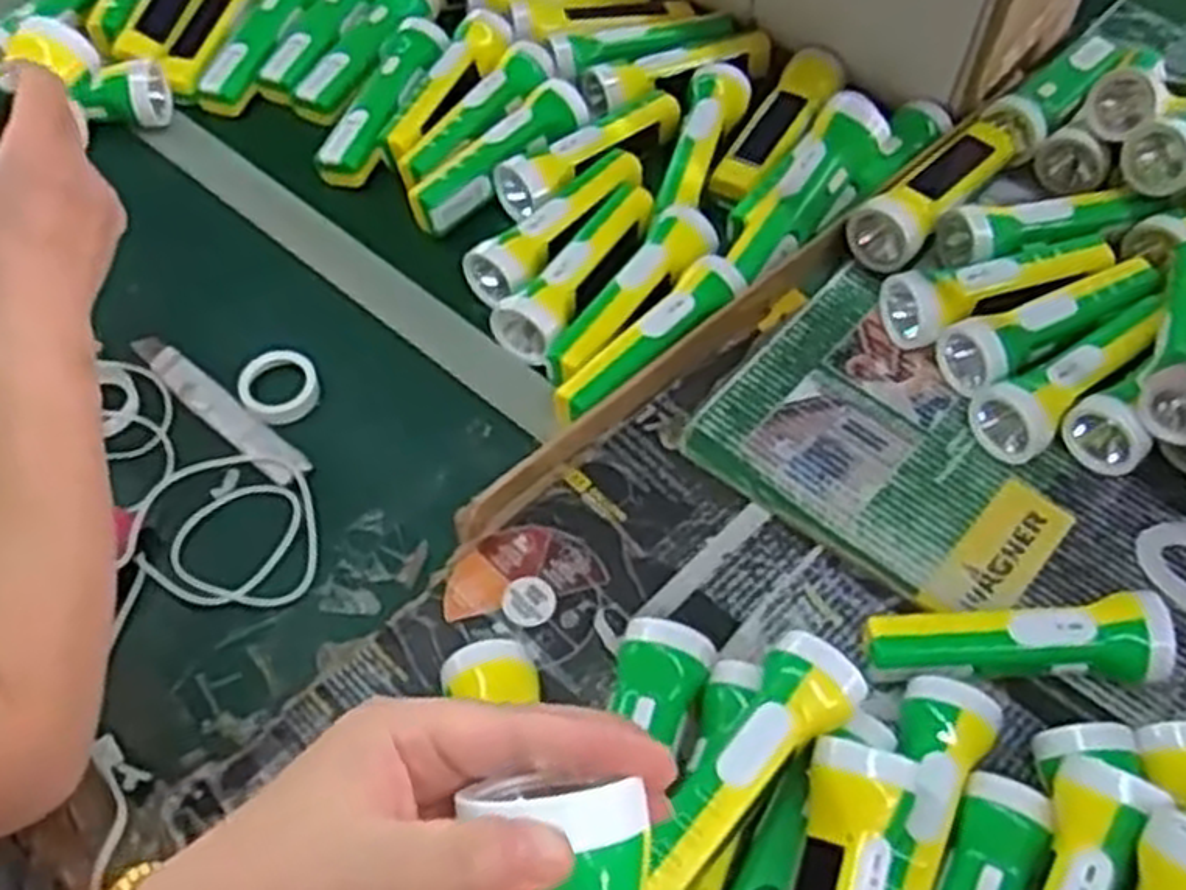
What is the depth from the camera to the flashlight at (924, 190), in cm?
89.4
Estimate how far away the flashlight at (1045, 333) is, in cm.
82.1
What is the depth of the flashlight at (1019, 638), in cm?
67.8
